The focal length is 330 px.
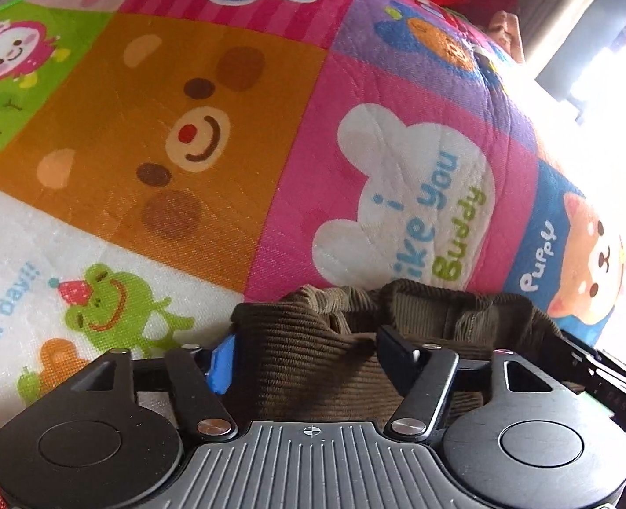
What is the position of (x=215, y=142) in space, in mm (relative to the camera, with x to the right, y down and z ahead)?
(-67, -77, 211)

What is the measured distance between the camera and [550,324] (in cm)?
22.8

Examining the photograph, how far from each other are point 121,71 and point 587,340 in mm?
513

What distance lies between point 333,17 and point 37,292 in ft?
0.970

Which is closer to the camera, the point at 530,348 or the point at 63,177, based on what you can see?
the point at 63,177

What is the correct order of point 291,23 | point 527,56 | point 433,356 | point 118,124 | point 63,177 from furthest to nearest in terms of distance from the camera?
point 527,56
point 291,23
point 118,124
point 63,177
point 433,356

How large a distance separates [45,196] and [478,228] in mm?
304

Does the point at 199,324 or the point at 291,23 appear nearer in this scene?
the point at 199,324

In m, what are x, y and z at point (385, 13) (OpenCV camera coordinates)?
(0.071, -0.233, 0.252)

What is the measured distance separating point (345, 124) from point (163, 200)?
0.444 feet

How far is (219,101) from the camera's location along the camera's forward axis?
0.703ft

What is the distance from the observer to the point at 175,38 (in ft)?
0.695

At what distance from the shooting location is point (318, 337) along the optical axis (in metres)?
0.148

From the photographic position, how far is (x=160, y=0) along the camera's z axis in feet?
0.698

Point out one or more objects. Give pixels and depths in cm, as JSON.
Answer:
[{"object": "brown corduroy garment", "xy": [309, 357], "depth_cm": 14.6}, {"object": "cartoon play mat", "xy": [221, 137], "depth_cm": 21.2}]

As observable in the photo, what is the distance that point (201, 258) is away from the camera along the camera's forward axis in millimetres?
185

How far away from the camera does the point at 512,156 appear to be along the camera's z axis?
0.239m

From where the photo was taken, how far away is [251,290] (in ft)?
0.626
